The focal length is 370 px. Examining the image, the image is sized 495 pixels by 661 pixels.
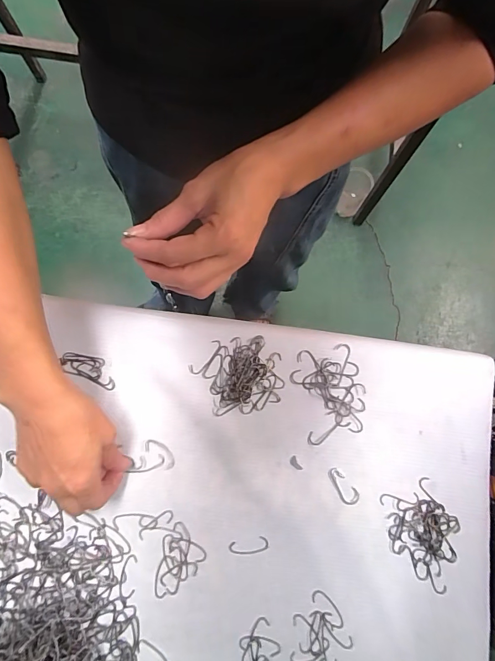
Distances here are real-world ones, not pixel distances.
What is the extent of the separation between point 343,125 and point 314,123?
2.0cm

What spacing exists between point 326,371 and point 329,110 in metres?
0.233

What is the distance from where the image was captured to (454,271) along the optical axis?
1228 mm

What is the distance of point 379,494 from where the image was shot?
1.178ft

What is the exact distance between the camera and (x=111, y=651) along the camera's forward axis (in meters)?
0.333

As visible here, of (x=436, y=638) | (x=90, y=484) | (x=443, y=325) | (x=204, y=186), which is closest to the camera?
(x=204, y=186)

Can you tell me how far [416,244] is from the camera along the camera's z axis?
4.085ft

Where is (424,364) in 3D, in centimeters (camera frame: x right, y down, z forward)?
(18.6, 3.6, 38.5)

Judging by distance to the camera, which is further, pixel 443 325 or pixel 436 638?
pixel 443 325

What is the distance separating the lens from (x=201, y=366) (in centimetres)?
37.7

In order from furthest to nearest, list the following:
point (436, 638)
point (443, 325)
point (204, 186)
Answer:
point (443, 325)
point (436, 638)
point (204, 186)

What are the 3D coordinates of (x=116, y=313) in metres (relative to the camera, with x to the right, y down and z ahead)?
(-0.135, -0.018, 0.378)

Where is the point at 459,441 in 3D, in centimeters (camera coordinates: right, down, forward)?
(21.4, 11.1, 37.0)

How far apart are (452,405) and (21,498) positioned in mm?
434

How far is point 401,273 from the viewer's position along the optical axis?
122.2 centimetres

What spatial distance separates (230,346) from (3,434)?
24.0cm

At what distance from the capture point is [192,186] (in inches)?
9.97

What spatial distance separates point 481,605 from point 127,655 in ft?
1.096

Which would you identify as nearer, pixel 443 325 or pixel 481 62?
pixel 481 62

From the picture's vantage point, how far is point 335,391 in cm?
37.5

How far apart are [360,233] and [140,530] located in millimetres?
1134

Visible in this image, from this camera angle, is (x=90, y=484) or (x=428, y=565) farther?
(x=428, y=565)

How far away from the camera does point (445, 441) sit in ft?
1.212
